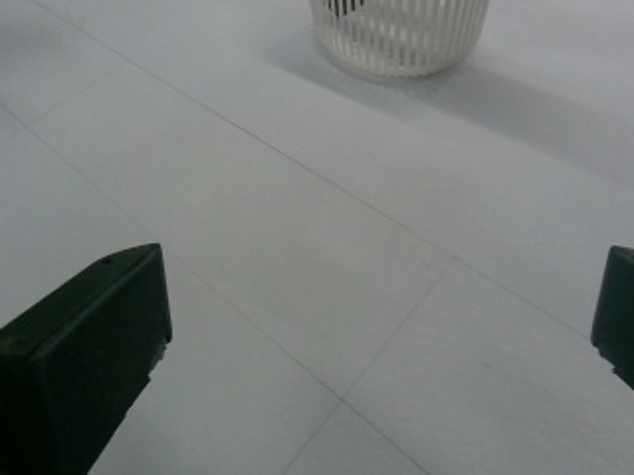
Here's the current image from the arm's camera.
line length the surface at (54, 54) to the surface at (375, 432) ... 39.1 centimeters
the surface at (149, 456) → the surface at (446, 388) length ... 13.4 centimeters
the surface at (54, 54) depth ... 37.3 centimeters
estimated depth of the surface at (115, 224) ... 26.5 centimeters
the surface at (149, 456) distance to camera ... 19.2 centimeters
